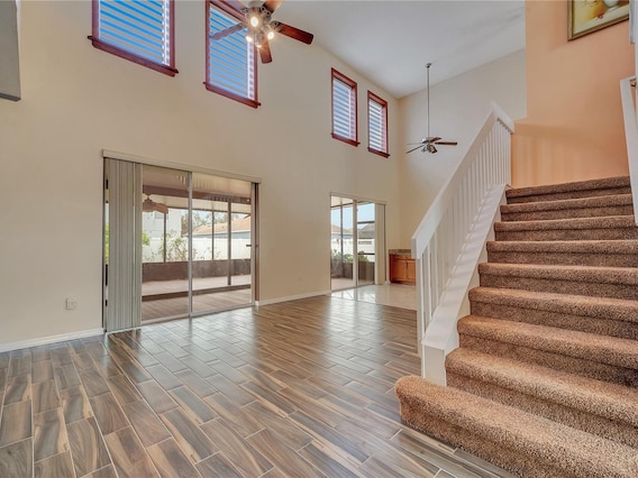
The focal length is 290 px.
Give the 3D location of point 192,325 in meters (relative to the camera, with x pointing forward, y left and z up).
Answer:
(3.94, 1.75, -1.20)

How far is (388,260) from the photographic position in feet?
26.9

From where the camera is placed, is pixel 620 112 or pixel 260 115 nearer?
pixel 620 112

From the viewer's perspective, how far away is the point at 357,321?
4.21 m

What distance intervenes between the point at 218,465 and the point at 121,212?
3394mm

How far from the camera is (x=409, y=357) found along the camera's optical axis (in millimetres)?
2910

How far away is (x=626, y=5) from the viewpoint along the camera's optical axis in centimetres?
365

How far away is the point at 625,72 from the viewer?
3.67 metres

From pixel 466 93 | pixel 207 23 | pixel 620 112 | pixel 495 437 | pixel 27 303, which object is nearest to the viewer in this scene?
pixel 495 437

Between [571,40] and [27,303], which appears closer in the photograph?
[27,303]

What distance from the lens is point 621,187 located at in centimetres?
295

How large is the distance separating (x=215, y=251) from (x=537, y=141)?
5268mm

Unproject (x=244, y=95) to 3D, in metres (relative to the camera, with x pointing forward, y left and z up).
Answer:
(5.08, 1.33, 2.52)

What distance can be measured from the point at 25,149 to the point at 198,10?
3.17m

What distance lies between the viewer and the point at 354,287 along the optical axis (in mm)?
7176

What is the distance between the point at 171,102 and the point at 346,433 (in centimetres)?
458

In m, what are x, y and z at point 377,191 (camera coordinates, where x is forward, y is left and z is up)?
(7.94, -1.56, 1.28)

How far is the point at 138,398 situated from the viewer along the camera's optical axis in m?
2.10

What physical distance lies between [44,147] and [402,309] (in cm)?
534

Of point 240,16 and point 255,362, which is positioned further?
point 240,16

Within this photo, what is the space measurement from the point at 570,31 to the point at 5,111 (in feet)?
22.5

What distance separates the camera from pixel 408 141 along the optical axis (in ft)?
28.3

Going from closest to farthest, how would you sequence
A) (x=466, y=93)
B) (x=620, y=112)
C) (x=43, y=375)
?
(x=43, y=375) → (x=620, y=112) → (x=466, y=93)
